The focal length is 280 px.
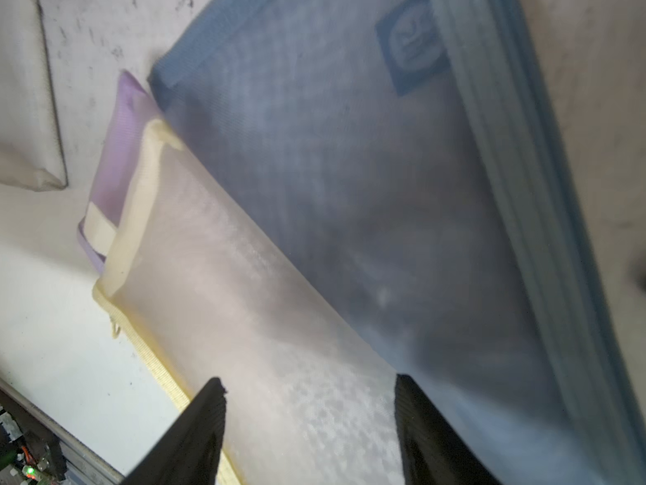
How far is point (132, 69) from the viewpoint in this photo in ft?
0.392

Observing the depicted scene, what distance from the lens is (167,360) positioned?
17.2 centimetres

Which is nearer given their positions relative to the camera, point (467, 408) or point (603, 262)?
point (603, 262)

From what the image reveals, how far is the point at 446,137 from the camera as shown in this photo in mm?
83

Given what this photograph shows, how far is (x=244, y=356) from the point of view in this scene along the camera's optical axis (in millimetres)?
145

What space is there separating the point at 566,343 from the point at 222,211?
0.417ft

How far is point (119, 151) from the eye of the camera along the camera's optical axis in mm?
134

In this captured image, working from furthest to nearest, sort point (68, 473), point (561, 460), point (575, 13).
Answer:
1. point (68, 473)
2. point (561, 460)
3. point (575, 13)

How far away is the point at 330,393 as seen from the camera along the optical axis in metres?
0.129

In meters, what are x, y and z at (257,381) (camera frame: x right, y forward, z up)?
(-0.035, 0.146, -0.068)

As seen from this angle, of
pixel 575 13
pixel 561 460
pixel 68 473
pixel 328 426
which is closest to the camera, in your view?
pixel 575 13

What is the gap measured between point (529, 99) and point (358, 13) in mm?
51

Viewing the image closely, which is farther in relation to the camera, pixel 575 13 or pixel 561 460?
pixel 561 460

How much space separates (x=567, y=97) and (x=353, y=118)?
0.175ft

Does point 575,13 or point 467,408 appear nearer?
point 575,13

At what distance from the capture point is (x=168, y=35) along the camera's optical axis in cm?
10.8

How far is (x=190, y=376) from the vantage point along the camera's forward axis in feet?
0.552

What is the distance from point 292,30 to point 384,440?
0.154 metres

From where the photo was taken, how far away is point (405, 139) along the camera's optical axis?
0.086 metres

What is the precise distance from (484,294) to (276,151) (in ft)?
0.274

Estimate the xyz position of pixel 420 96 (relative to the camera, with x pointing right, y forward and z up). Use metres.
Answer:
(0.028, 0.081, 0.039)

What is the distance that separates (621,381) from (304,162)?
110 millimetres

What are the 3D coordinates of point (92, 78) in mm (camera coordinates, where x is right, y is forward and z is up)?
(-117, 131, 78)
